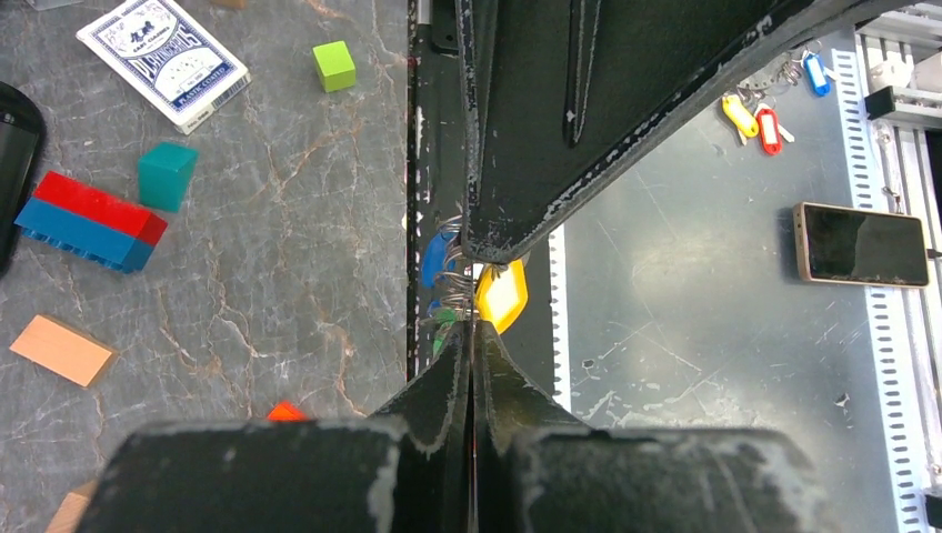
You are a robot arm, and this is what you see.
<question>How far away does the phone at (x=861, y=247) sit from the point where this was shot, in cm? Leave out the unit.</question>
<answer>48.1</answer>
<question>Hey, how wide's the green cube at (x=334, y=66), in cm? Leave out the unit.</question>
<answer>2.7</answer>
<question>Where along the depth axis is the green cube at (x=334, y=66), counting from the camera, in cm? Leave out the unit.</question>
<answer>36.1</answer>
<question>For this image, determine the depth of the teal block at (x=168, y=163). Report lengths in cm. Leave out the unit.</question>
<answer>32.8</answer>
